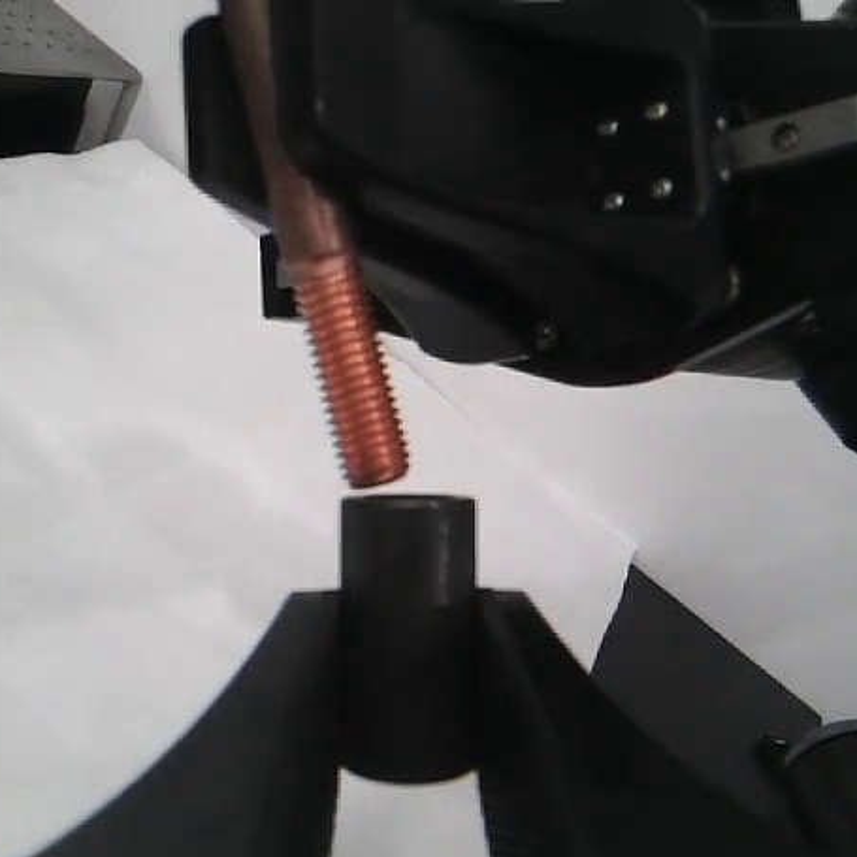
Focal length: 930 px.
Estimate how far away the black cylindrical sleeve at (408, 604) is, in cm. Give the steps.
True span ≈ 3.2 cm
Edge pixels: (408, 496), (408, 782)
Span in pixels = 782 - 496 = 286 px
Depth = focal length × true span / span in pixels = 930 × 3.2 / 286 = 10.4 cm
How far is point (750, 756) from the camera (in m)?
0.630
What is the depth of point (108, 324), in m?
0.608
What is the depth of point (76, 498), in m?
0.485
